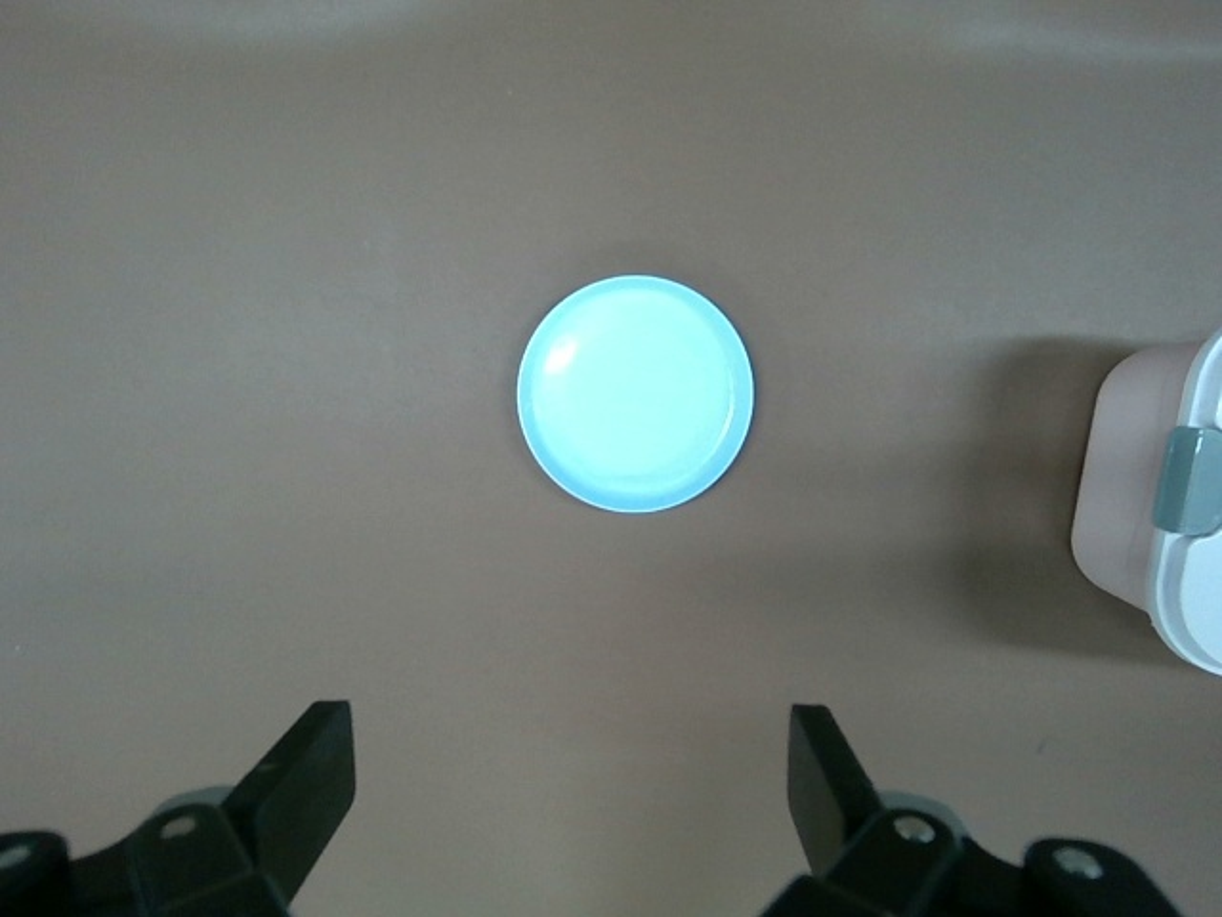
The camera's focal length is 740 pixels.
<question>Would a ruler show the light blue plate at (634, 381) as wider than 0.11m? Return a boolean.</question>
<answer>true</answer>
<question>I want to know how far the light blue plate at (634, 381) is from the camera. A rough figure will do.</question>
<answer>59cm</answer>
